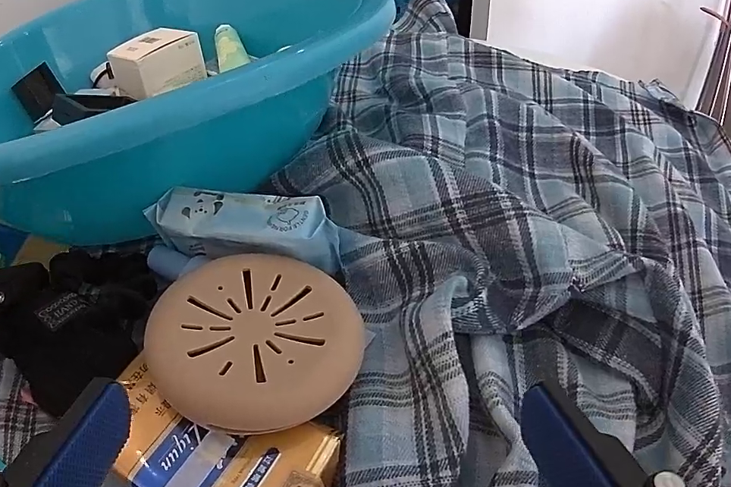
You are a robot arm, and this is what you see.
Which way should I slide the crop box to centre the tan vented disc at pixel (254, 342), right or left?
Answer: Left
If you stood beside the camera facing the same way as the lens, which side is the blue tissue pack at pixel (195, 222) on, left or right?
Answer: Left
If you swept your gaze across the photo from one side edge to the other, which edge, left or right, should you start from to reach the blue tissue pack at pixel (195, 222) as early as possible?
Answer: Left
